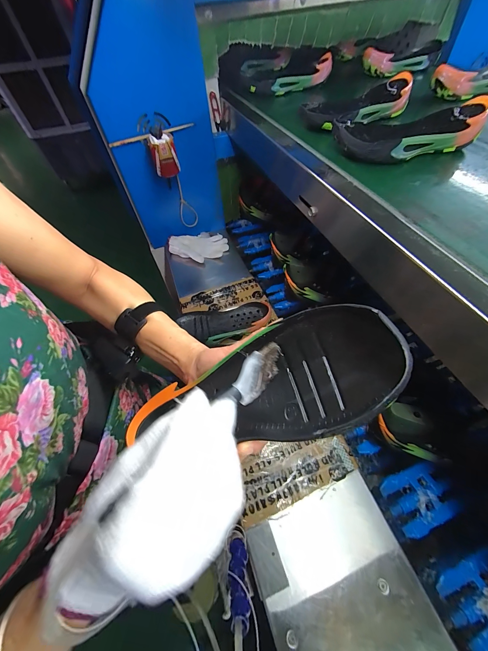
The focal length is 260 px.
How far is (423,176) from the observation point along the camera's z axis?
0.388 m

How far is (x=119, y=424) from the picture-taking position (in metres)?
0.334

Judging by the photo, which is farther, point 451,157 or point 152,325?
point 451,157

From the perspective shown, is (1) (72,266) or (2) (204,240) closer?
(1) (72,266)

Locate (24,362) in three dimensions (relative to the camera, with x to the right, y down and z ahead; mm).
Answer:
(-151, 25, 180)

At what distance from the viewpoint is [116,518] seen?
0.145 m

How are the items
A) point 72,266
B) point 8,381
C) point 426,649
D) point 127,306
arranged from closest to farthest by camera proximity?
point 8,381 → point 72,266 → point 127,306 → point 426,649

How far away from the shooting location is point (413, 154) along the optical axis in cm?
41.1

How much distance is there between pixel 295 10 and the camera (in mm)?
593

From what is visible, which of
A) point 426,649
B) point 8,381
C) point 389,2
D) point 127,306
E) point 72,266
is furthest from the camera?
point 389,2

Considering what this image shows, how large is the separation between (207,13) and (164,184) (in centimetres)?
39.0

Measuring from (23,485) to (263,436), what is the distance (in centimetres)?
16.3

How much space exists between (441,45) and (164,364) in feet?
3.787

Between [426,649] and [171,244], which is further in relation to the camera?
[171,244]

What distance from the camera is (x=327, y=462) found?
51.1cm

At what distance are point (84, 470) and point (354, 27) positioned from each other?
1.154m

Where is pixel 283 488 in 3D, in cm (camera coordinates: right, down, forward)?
(7.4, 30.1, 49.2)

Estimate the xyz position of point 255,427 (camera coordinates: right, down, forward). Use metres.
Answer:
(0.010, 0.085, 0.219)

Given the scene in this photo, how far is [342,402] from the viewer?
18.6 centimetres

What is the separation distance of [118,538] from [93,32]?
2.916 ft

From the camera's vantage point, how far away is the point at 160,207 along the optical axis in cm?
83.1

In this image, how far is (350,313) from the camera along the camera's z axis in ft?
0.628

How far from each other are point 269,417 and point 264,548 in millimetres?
375
